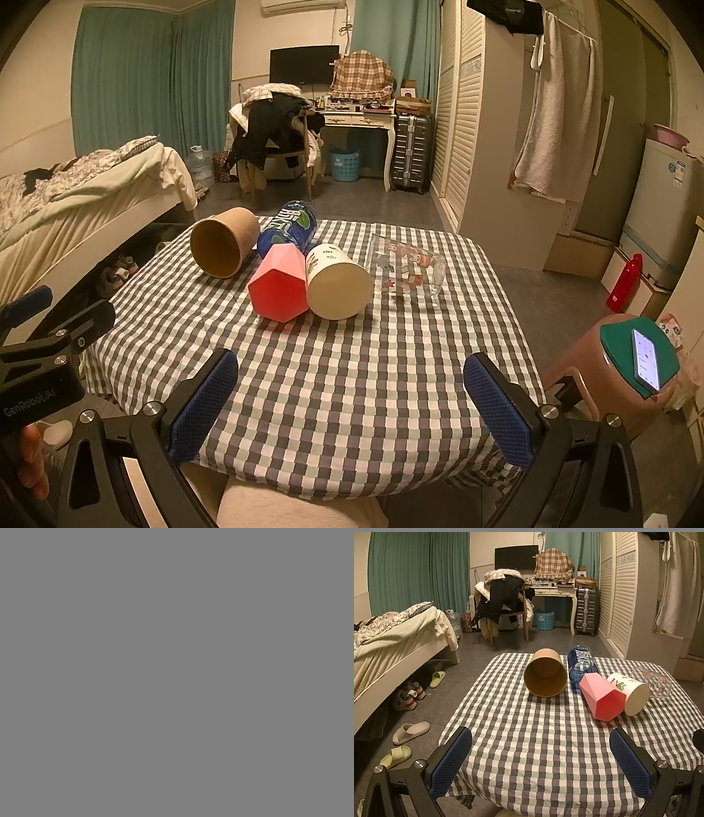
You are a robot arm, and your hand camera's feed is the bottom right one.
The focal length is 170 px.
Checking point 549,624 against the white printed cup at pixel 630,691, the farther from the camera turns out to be point 549,624.
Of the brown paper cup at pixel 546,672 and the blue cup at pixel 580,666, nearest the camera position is the blue cup.
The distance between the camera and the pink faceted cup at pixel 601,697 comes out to 0.256 m.
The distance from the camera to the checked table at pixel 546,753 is 0.227 m.
